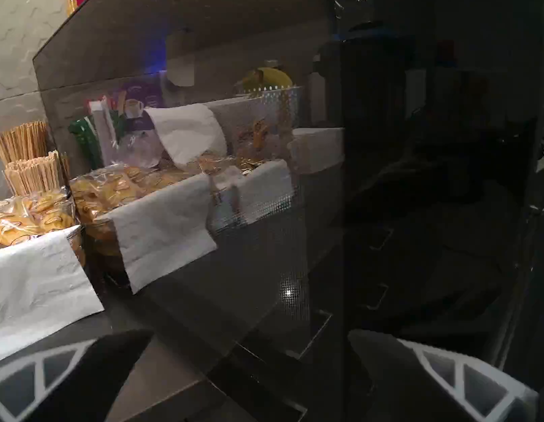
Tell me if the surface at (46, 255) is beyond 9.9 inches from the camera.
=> yes
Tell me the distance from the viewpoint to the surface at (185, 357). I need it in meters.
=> 0.309 meters
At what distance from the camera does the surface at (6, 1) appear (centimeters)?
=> 52.8 centimeters
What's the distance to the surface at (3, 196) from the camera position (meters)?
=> 0.607 meters
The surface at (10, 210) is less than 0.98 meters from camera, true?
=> yes
